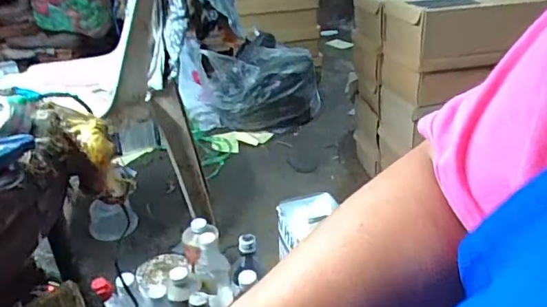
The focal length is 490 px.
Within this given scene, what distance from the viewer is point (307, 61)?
1700mm

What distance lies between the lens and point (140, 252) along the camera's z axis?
115.4 cm

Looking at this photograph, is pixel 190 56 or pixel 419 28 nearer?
pixel 419 28

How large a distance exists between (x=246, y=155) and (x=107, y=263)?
582 millimetres

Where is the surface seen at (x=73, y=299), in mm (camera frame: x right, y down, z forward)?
(-228, 167, 554)

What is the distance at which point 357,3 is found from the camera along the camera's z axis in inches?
46.97

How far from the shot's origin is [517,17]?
1055 mm

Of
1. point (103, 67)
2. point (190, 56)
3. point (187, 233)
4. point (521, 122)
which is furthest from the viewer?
point (190, 56)

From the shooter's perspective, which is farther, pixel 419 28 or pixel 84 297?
pixel 419 28

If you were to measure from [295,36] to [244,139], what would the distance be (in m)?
0.588

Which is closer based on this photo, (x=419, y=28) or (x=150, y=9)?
(x=150, y=9)

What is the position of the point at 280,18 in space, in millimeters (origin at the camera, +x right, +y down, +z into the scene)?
(27, -508, 1834)

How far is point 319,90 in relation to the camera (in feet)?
5.867

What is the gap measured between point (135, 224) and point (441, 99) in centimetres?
78.5

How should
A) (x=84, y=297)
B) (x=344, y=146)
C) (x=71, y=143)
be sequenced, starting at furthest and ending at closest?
(x=344, y=146) > (x=84, y=297) > (x=71, y=143)

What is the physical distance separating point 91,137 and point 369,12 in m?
0.881

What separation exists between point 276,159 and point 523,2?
0.802 meters

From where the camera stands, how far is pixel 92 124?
493mm

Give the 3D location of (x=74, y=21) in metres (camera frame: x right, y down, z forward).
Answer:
(-0.656, -0.436, 1.605)

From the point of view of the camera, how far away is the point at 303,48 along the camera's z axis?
5.799ft

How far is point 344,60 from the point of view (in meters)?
2.178

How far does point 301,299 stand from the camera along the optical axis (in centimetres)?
26.2

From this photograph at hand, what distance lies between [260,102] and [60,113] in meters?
1.153
